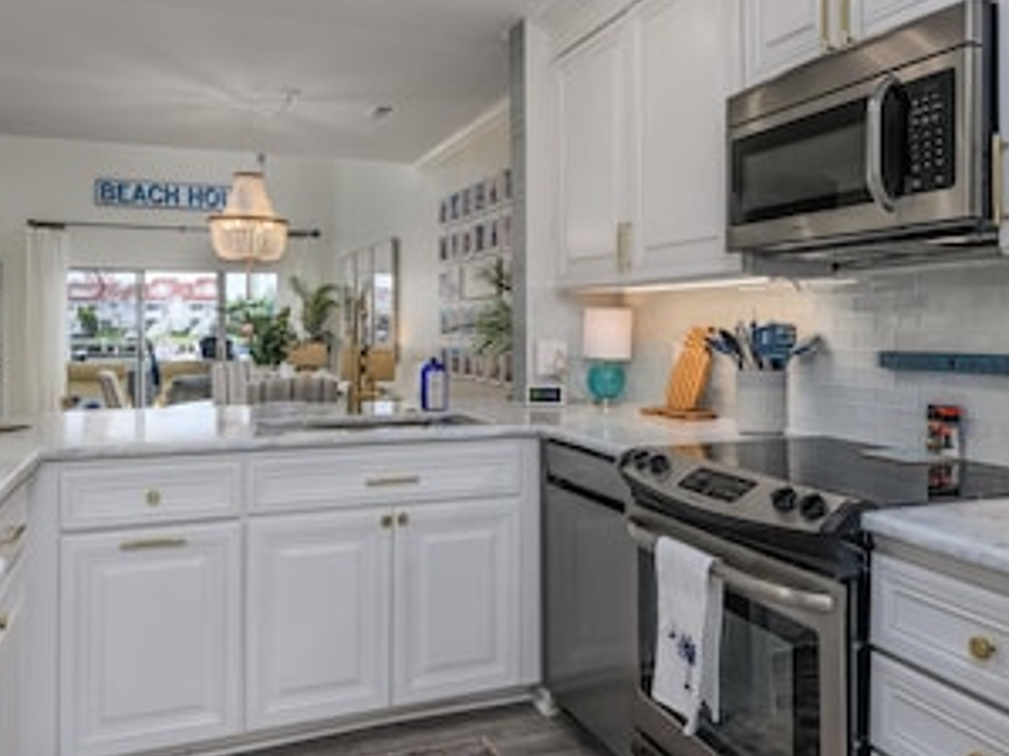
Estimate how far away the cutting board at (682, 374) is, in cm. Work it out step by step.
Edge pixels: (696, 326), (695, 421)
Actual size ≈ 31.9 cm
Apparent size = √((696 − 695)² + (421 − 326)²) = 95 px
Focal length ≈ 930 px
Distance = focal length × actual size / apparent size = 930 × 31.9 / 95 = 312.3 cm
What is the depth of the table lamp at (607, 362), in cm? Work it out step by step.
Edge pixels: (607, 305), (607, 405)
Actual size ≈ 38.0 cm
Apparent size = 405 − 305 = 100 px
Distance = focal length × actual size / apparent size = 930 × 38.0 / 100 = 353.4 cm
